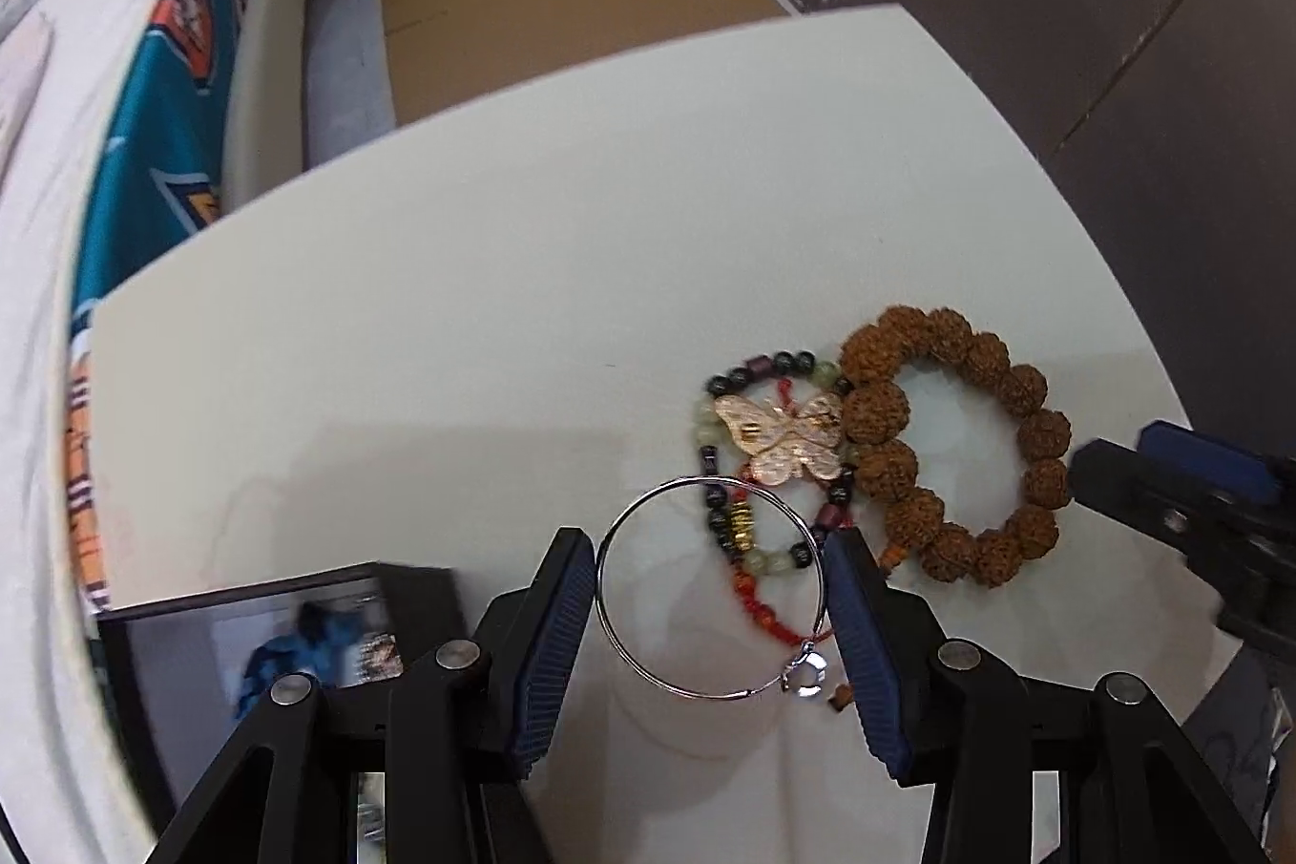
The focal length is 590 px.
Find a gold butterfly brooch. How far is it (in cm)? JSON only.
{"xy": [787, 443], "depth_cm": 17.7}
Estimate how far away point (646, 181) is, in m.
0.204
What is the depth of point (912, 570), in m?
0.171
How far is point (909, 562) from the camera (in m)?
0.172
